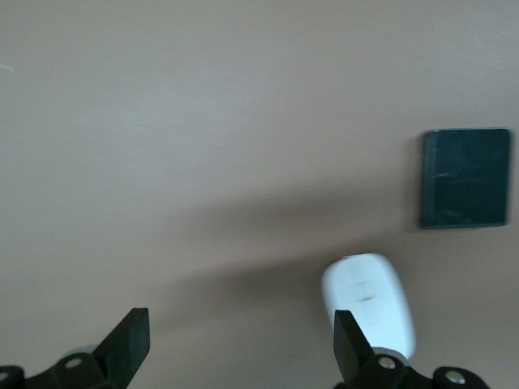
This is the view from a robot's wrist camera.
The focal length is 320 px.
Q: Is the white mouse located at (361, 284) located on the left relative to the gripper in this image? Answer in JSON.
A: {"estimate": false}
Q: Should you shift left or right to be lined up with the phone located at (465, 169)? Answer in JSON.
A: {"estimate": "right"}
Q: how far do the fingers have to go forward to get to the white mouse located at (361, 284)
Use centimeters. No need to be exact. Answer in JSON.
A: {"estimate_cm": 10}
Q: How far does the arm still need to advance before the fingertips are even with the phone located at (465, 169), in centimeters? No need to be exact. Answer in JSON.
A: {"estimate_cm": 10}
